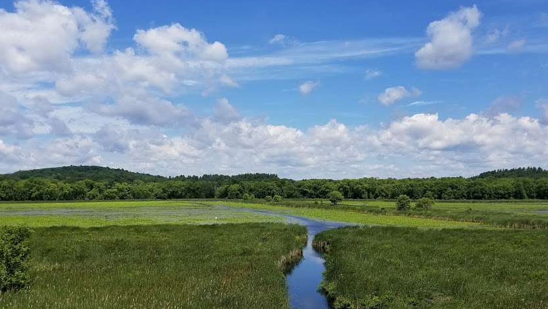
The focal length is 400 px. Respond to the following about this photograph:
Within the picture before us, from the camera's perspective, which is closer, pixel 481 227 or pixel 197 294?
pixel 197 294

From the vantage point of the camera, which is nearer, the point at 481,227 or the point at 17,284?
the point at 17,284

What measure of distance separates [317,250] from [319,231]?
45.6 feet

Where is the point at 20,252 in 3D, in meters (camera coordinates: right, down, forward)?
(-11.15, 4.33, 17.66)

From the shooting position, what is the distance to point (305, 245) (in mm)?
38177

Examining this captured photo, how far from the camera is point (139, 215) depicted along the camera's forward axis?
71617mm

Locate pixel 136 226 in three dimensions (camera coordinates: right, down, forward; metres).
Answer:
(-14.95, 7.81, 43.50)

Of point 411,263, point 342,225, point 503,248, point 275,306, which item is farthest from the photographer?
point 342,225

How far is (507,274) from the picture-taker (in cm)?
2001

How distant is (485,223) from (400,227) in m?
17.5

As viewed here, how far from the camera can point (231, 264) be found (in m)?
22.5

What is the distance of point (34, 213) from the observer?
240ft

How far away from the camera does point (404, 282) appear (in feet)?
58.7

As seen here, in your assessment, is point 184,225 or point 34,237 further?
point 184,225

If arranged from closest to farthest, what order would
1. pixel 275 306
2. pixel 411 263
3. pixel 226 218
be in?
pixel 275 306 < pixel 411 263 < pixel 226 218

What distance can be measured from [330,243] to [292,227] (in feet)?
32.3

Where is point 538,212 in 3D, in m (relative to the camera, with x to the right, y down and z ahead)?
(48.13, 10.59, 73.17)

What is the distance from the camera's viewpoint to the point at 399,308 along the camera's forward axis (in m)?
14.6

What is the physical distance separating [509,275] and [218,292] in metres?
14.3

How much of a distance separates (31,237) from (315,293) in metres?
24.2

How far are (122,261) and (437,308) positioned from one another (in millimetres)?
16826

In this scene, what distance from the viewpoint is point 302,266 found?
93.8ft

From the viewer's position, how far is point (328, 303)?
19.5m
